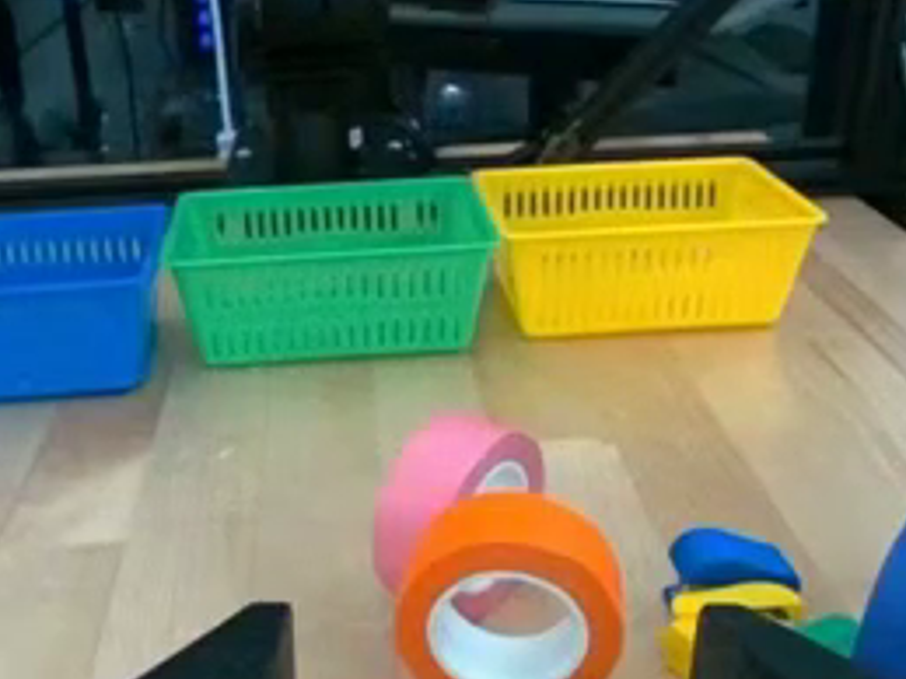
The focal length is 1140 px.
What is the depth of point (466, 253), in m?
0.495
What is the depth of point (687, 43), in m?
0.682
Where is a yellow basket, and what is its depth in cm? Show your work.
Position in the image: (659, 246)
Endpoints: (502, 254), (809, 238)
Apparent span = √((809 − 502)² + (254 − 238)²) = 307 px
Real span ≈ 14.2 cm
Depth = focal length × real span ÷ apparent span = 1140 × 14.2 ÷ 307 = 52.7 cm
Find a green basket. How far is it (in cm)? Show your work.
Position in the image: (323, 271)
Endpoints: (177, 280), (488, 263)
Apparent span = √((488 − 177)² + (280 − 263)²) = 311 px
Real span ≈ 13.7 cm
Depth = focal length × real span ÷ apparent span = 1140 × 13.7 ÷ 311 = 50.2 cm
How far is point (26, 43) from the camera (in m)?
2.858
